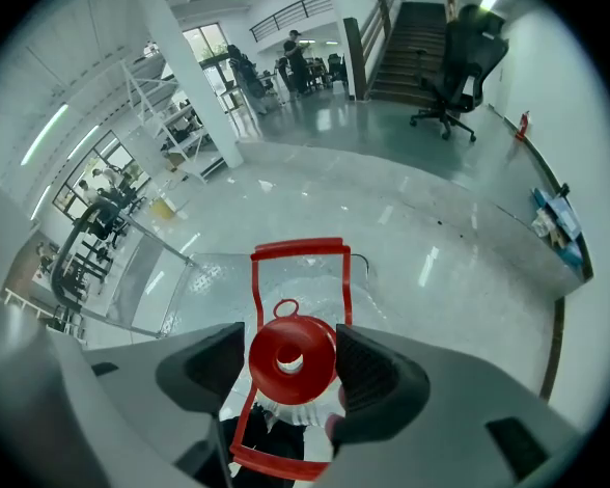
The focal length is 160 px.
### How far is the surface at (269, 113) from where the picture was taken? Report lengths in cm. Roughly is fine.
About 248cm.

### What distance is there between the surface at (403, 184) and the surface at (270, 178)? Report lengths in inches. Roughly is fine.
About 48in.

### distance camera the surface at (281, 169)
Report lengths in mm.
About 1585mm.

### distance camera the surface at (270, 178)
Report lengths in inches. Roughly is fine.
About 61in.

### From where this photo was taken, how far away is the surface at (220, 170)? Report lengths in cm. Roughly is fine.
About 205cm.

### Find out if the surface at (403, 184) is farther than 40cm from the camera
Yes.

